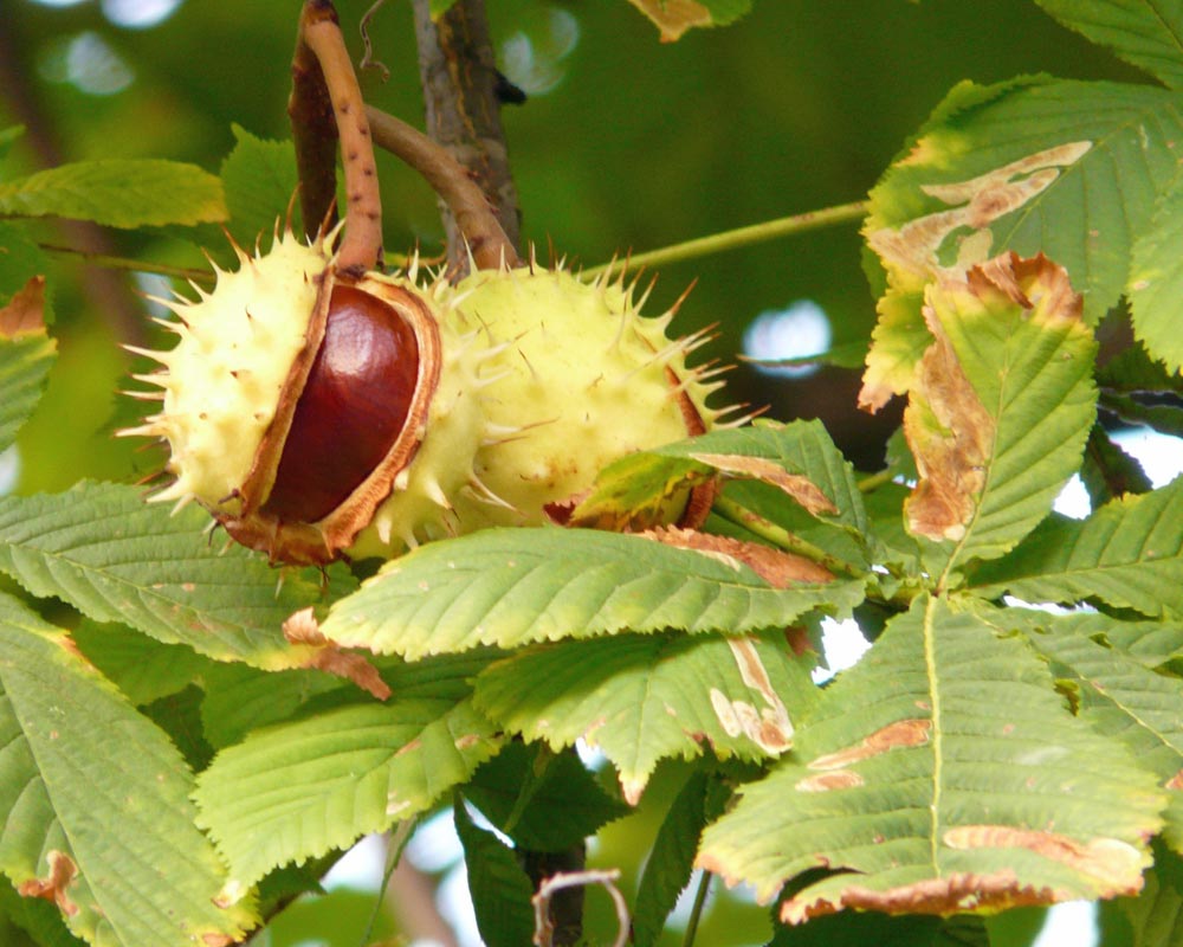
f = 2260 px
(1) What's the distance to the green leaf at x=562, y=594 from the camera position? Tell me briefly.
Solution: The green leaf at x=562, y=594 sits about 14.1 inches away.
